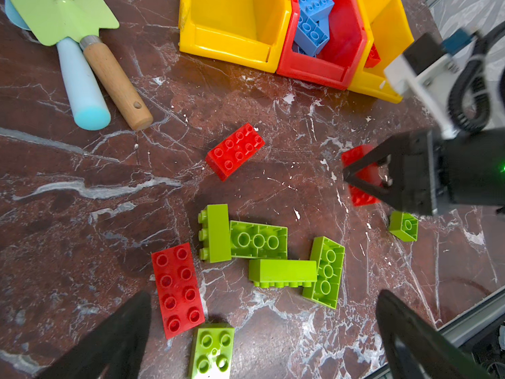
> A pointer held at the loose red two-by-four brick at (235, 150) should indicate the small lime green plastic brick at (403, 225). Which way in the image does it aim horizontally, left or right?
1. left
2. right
2
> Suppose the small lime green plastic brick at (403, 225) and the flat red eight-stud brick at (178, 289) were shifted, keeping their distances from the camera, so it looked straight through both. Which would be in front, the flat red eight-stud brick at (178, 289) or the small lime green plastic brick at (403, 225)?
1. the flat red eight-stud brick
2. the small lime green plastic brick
1
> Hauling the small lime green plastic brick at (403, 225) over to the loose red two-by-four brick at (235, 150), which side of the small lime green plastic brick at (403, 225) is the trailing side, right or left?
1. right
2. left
1
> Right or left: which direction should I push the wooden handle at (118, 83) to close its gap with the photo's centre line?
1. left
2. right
2
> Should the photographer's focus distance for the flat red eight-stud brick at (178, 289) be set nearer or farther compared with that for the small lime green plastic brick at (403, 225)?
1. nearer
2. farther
1
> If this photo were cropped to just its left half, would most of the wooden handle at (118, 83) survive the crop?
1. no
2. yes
2
